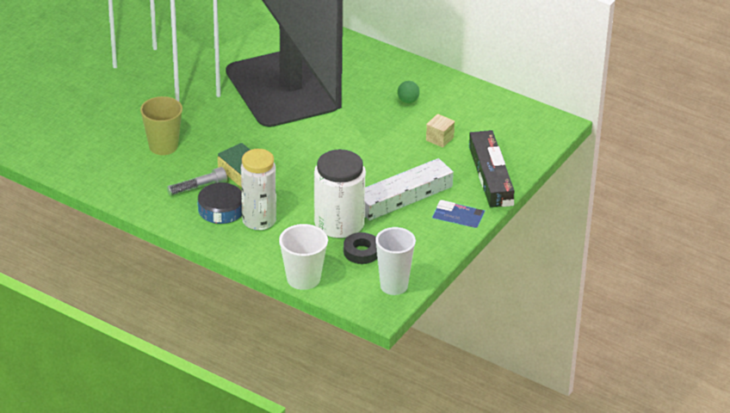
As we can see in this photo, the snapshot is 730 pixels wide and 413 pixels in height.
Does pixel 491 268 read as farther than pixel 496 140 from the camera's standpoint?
Yes

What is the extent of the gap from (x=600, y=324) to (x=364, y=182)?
3.727ft

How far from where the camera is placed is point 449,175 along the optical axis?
12.925ft

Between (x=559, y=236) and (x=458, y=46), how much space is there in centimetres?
44.9

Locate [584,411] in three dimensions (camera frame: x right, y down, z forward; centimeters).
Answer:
(46.7, 43.6, 455.1)

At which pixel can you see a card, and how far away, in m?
[458,214], 3.900 m

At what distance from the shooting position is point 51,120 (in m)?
4.099

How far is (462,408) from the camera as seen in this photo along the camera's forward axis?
4.553m

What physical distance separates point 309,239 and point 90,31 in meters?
0.851

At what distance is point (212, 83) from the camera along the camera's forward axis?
4202mm

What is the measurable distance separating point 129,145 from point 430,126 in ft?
1.869

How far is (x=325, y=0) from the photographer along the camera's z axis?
380.7 cm

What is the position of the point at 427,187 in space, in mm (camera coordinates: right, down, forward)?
(114, -35, 3923)

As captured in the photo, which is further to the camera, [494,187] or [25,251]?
[25,251]

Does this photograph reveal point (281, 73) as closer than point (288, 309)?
Yes

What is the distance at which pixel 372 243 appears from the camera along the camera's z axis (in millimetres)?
3804

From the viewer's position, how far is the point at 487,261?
4499mm

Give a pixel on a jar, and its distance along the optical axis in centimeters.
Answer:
[258, 189], 379.1 centimeters

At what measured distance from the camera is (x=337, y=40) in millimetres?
3801
